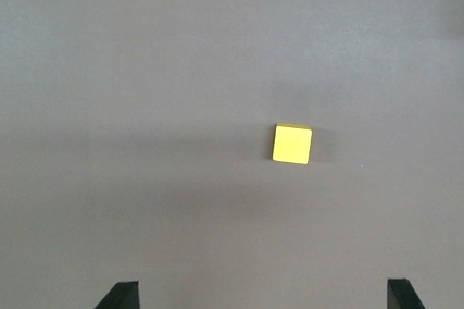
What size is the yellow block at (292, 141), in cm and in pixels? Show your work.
Physical span ≈ 5.2 cm
Opposite edges: (290, 162), (294, 126)
Span in the image = √((294 - 290)² + (162 - 126)²) = 36 px
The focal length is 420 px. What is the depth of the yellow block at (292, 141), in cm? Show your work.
Distance = focal length · physical span / span in the image = 420 · 5.2 / 36 = 60.7 cm
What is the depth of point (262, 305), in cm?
67.1
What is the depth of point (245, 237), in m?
0.66
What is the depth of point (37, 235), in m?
0.66
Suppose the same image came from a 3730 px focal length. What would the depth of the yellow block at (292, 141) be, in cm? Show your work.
Distance = focal length · physical span / span in the image = 3730 · 5.2 / 36 = 538.8 cm
